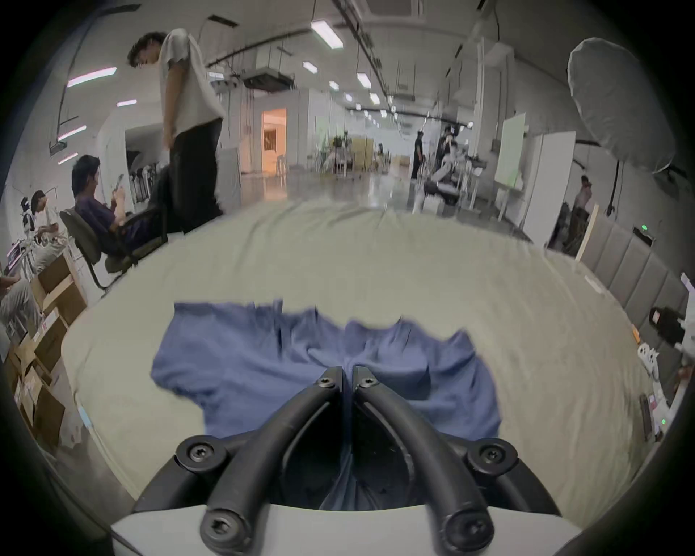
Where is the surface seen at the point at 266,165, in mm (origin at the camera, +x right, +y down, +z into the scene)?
(-2805, -3896, 6074)

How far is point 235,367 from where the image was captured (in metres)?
0.244

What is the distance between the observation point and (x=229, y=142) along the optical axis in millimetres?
5186

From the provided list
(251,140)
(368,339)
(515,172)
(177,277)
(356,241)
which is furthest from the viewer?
(251,140)

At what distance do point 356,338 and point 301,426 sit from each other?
10.04 inches

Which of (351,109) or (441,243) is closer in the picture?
(441,243)

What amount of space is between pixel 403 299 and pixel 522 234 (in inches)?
142.90

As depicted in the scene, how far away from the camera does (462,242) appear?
2.376 feet

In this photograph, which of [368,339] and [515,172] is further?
[515,172]

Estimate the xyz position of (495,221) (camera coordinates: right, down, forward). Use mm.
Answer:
(2730, -1063, 3078)

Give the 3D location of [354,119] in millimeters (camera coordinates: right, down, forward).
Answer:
(229, -5328, 5543)

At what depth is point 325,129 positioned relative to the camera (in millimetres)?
5664

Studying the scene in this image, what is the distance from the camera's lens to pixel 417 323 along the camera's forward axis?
0.366 meters

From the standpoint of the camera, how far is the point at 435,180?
11.080 feet

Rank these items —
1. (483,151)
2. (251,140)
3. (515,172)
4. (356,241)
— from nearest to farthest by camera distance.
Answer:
(356,241)
(515,172)
(483,151)
(251,140)

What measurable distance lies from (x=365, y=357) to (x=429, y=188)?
12.883 feet

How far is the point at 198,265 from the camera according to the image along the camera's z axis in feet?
1.521

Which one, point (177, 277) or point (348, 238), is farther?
point (348, 238)

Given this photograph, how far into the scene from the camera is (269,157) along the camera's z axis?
592.3 centimetres

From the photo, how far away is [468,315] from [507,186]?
386.5 cm

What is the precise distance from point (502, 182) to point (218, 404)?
4.535 m

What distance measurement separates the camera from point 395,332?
32.6 centimetres

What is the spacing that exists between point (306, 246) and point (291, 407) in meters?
0.545
